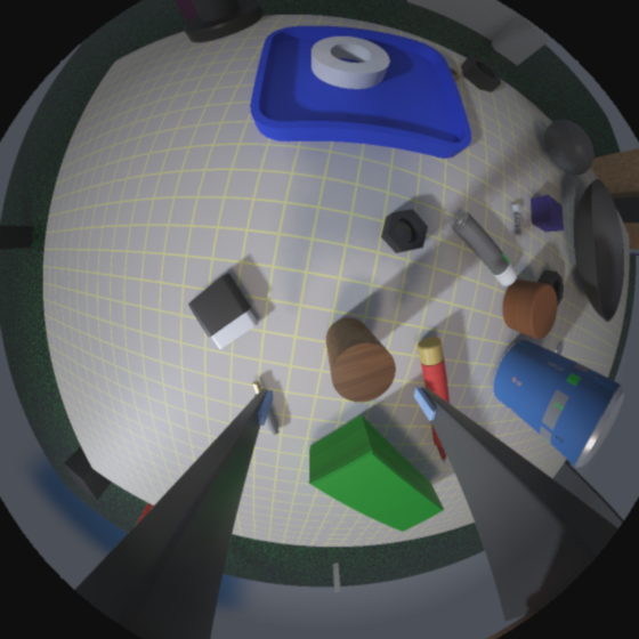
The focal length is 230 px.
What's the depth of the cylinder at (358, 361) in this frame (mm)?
99 millimeters
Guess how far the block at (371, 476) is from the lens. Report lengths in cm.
13.0 centimeters
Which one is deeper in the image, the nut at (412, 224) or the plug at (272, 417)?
the plug
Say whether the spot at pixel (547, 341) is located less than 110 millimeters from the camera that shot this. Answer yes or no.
no
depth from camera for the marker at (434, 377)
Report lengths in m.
0.144 meters
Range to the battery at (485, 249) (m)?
0.125 meters
